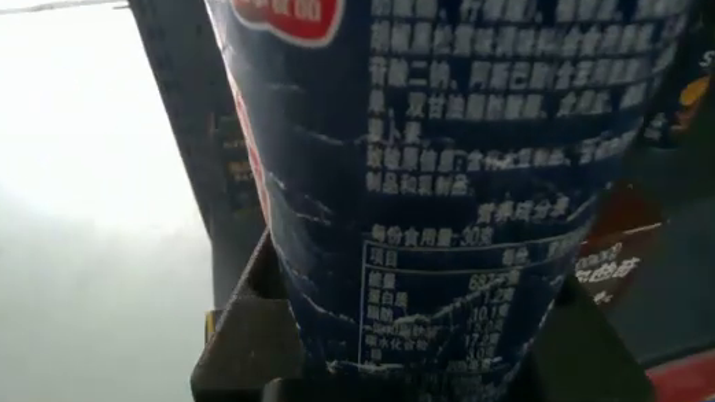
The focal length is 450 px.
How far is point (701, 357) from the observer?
0.362m

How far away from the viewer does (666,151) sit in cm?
55.6

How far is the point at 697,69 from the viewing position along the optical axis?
18.28 inches

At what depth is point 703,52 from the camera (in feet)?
1.483

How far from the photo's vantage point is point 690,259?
435mm

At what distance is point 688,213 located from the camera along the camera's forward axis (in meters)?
0.483

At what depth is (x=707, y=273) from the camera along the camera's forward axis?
423 millimetres
